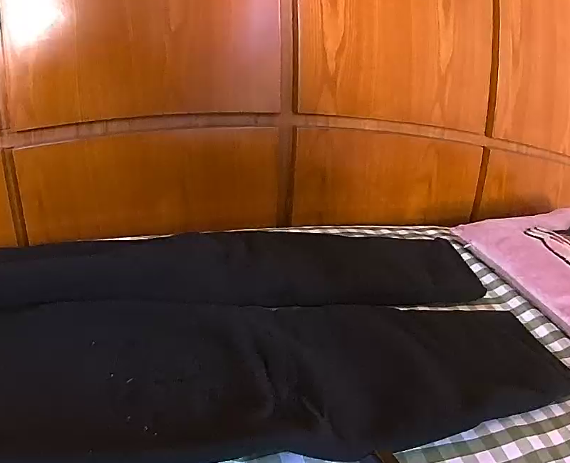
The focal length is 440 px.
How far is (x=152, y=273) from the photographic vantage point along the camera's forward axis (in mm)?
391

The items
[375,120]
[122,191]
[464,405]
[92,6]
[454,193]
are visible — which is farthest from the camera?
[454,193]

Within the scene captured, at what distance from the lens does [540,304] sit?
455 mm

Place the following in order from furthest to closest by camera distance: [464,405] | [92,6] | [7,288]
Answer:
1. [92,6]
2. [7,288]
3. [464,405]

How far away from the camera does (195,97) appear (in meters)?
0.536

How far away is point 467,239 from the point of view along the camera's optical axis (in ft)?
1.878

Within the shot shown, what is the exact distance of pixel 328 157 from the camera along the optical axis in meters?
0.627

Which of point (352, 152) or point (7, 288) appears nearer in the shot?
point (7, 288)

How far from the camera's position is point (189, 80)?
1.723 ft

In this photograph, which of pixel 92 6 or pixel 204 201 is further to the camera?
pixel 204 201

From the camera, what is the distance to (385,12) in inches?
22.47

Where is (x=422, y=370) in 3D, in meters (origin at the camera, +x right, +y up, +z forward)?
(0.113, -0.102, 0.326)

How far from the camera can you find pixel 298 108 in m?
0.586

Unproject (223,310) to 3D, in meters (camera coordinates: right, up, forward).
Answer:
(-0.051, -0.067, 0.363)

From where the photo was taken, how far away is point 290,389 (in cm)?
28.8

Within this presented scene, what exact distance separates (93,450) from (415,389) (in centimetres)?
22.8

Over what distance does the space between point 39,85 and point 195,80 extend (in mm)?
193

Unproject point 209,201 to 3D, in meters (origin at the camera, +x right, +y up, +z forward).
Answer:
(-0.101, 0.042, 0.594)

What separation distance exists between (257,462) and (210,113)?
0.435 meters

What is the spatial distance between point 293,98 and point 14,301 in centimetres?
42.5

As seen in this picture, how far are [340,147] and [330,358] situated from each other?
374mm

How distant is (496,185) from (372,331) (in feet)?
1.746

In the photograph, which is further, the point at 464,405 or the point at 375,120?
the point at 375,120
